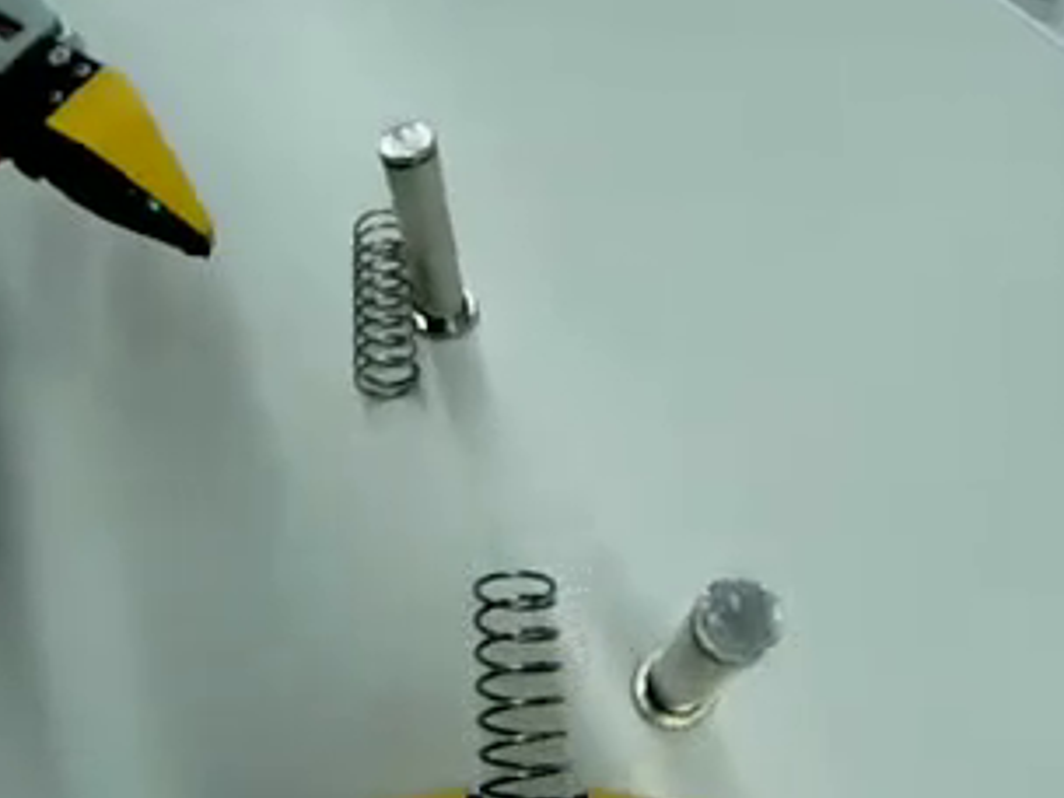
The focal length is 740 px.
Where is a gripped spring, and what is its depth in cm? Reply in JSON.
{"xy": [512, 698], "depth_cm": 14.1}
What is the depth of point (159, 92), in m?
0.251
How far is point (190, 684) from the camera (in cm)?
14.3
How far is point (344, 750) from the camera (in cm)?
13.7
